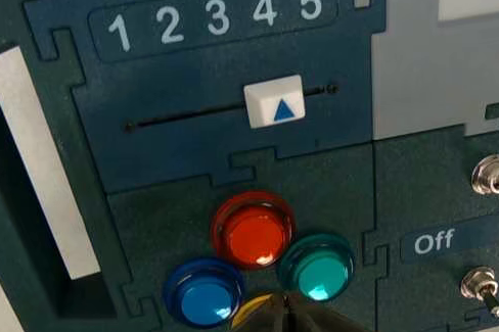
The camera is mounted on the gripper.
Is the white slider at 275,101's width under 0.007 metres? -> No
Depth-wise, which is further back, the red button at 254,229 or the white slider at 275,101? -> The red button
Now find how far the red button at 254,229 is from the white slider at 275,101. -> Roughly 4.7 centimetres
